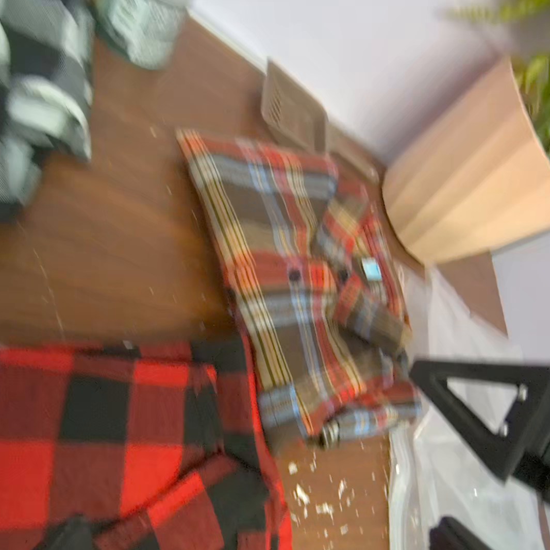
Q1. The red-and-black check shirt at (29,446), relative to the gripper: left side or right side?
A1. Left

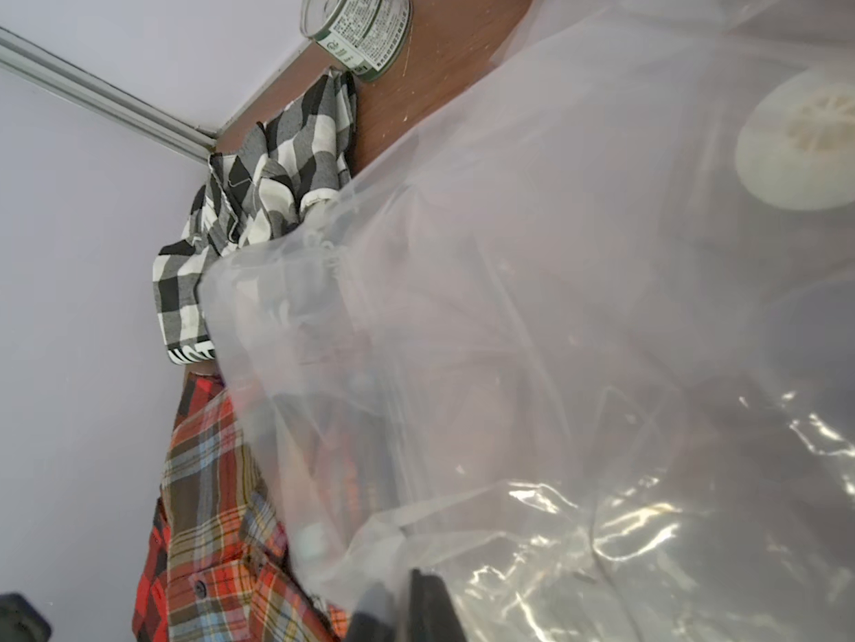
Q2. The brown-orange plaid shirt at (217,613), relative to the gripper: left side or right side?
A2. Left

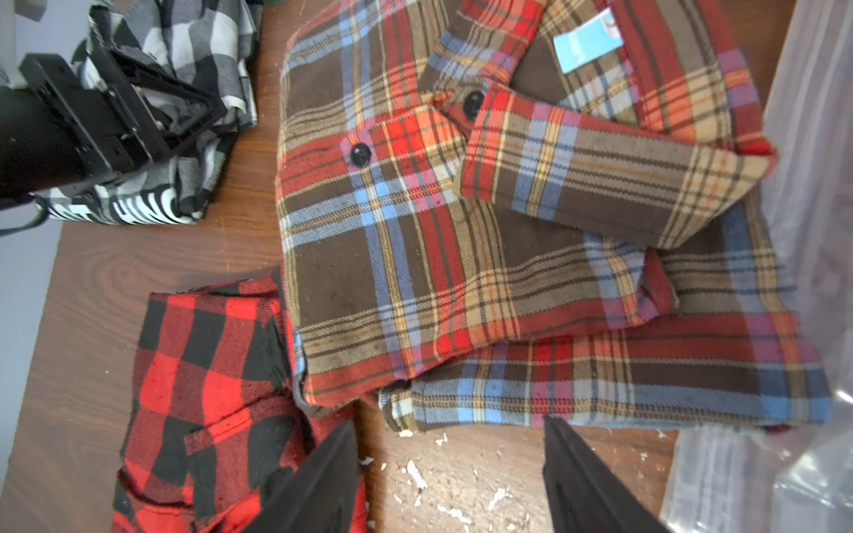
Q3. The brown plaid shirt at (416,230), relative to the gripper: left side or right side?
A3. Left

